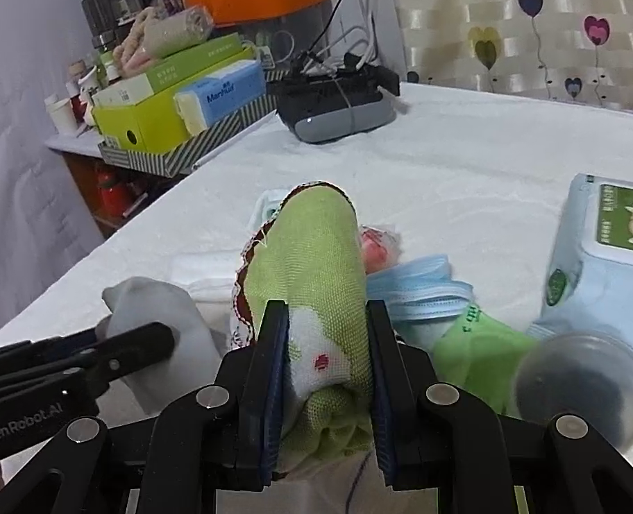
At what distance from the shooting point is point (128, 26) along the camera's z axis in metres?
0.95

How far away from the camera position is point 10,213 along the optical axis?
0.95m

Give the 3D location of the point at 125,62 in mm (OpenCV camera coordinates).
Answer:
(-471, -461, 888)

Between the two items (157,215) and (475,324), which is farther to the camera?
(157,215)

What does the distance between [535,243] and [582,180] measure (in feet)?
0.21

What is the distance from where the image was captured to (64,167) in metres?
1.05

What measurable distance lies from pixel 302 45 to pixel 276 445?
874 mm

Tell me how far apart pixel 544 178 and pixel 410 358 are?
0.34 metres

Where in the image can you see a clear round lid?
[581, 383]

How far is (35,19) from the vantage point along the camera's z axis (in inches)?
31.96

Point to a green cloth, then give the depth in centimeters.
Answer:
(484,349), 21.4 centimeters

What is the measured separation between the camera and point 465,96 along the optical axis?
53.6cm

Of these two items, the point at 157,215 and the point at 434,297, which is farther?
the point at 157,215

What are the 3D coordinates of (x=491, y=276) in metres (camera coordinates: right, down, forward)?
(0.127, 0.016, 0.294)

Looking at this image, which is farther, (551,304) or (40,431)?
(551,304)

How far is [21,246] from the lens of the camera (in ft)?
3.29

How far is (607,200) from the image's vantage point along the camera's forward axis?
0.747 ft

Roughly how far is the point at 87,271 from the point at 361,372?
0.40 metres

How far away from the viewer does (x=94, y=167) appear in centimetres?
104.9
